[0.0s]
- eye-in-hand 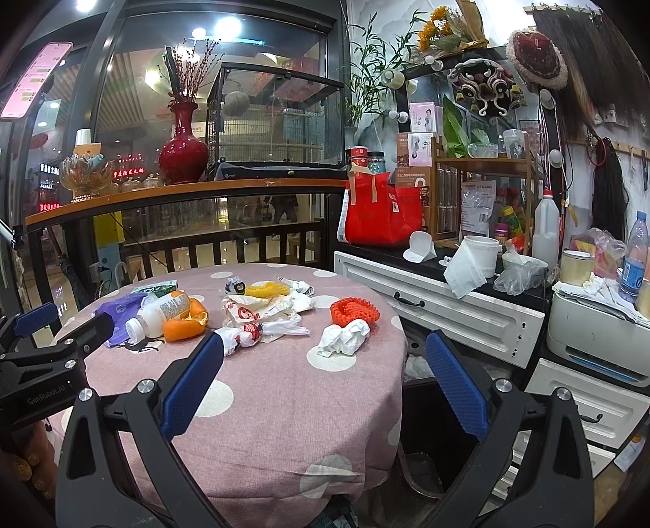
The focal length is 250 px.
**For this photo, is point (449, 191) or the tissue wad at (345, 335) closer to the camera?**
the tissue wad at (345, 335)

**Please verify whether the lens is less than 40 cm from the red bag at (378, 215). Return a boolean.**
false

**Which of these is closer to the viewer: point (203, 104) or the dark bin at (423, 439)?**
the dark bin at (423, 439)

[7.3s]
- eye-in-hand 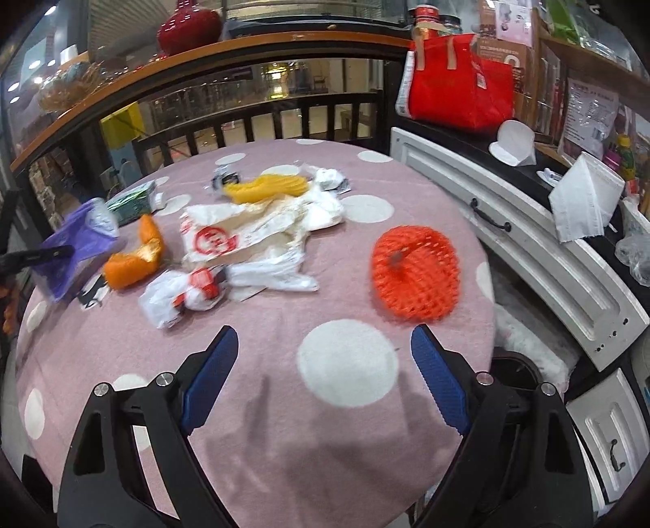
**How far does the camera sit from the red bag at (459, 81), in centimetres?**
38.9 cm

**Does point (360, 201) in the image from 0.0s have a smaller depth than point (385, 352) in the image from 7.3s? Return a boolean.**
false

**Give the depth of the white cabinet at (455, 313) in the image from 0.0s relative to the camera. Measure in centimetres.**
58.1 cm

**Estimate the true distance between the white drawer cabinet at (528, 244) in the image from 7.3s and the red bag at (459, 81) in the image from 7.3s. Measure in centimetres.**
38.1 cm

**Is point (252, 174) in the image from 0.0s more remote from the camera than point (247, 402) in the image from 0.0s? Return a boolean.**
true

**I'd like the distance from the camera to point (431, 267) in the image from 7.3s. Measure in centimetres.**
17.7 cm

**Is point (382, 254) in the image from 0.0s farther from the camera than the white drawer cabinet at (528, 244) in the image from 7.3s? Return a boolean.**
true

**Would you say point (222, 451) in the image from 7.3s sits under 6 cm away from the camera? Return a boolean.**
false

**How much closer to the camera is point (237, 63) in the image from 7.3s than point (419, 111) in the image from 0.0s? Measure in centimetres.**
29.3 cm

